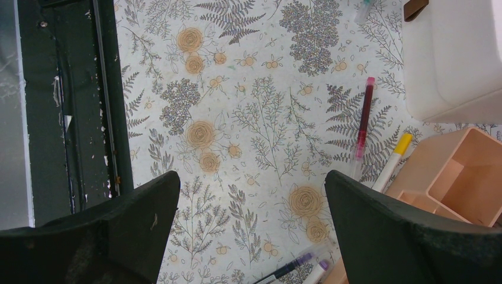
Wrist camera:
**Question:** If the gripper's lateral error is its position minus the yellow-capped marker at (393,160)'s, with rightward positive in the camera view, is that error positive or negative?
**Answer:** negative

**Question:** From the camera's view, to sweep the yellow-capped marker at (393,160) away from the gripper, do you sweep to the left?
**Answer:** no

